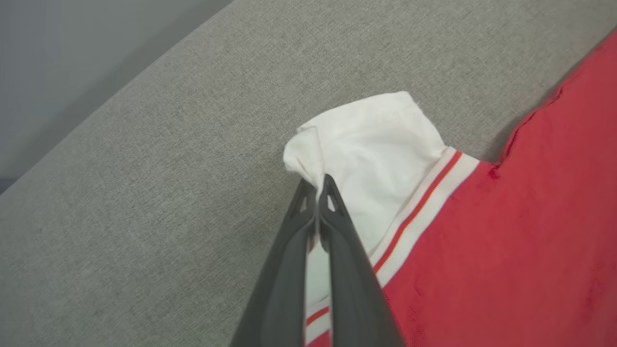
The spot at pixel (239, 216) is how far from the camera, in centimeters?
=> About 14.4 cm from the camera.
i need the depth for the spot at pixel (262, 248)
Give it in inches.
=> 5.5 in or so.
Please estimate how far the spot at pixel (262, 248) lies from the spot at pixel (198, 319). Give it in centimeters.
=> Roughly 5.6 cm.
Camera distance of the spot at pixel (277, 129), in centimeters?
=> The spot at pixel (277, 129) sits about 15.4 cm away.
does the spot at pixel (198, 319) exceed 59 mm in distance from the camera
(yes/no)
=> yes
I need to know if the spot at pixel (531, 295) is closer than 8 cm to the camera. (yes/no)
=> no
